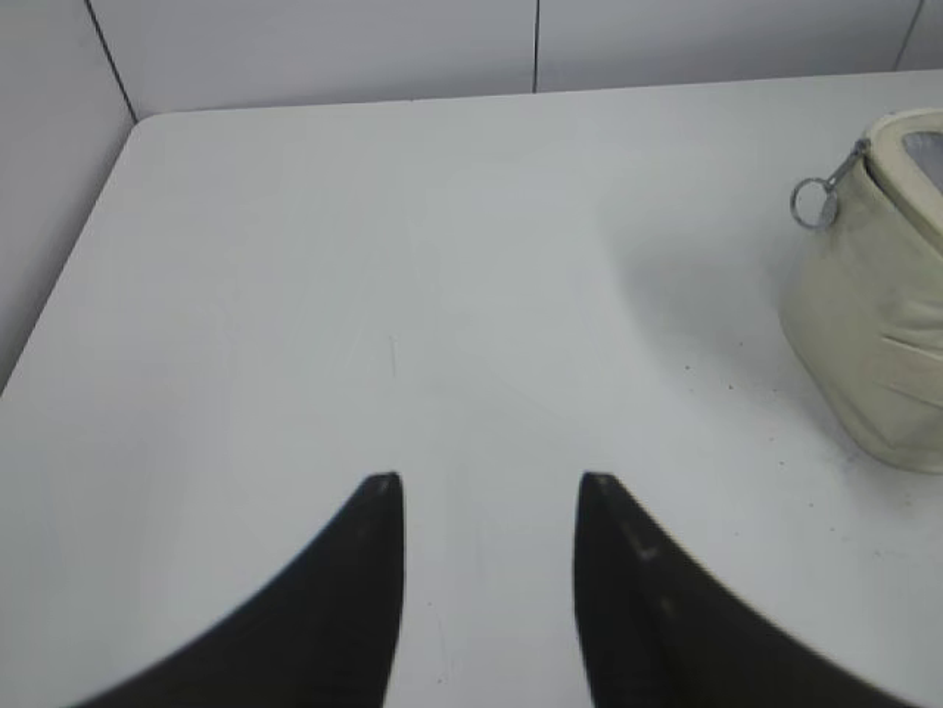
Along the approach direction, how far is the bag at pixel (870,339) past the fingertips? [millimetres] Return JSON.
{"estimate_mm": 268}
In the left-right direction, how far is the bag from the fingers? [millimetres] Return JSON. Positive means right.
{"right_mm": 210}
